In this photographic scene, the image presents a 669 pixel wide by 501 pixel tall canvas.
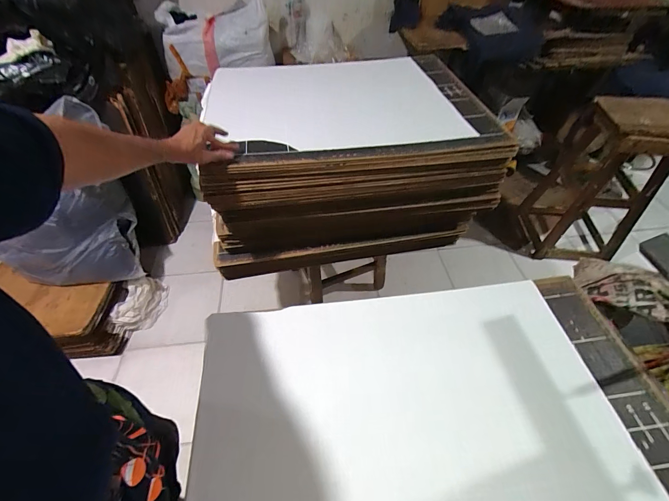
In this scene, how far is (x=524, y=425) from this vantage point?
1.674 feet

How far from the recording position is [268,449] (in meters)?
0.49

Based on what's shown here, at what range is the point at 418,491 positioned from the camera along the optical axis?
465 millimetres

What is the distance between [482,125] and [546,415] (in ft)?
2.40

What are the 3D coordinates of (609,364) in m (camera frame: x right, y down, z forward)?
(0.511, 0.211, 0.565)

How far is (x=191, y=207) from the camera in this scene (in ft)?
6.38

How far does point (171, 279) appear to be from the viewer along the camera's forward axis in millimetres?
1629

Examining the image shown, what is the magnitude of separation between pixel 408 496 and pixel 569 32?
7.277 feet

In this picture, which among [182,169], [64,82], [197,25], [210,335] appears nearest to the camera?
[210,335]

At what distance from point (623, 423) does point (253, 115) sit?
58.51 inches

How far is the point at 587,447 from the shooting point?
0.48 metres

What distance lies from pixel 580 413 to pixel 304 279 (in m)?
1.24

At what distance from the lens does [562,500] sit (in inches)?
17.59

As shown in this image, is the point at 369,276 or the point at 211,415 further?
the point at 369,276

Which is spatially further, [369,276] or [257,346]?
[369,276]

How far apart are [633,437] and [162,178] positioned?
198.0cm

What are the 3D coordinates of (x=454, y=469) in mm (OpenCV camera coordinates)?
(190, 346, 480)

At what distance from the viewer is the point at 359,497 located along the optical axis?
0.46m

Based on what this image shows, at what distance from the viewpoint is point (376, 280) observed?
59.06 inches

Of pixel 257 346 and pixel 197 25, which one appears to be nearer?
pixel 257 346

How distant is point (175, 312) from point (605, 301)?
5.417 ft

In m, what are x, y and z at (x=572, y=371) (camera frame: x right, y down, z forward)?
(0.439, 0.222, 0.561)

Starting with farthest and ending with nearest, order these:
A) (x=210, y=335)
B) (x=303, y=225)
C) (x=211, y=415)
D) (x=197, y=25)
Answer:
(x=197, y=25), (x=303, y=225), (x=210, y=335), (x=211, y=415)
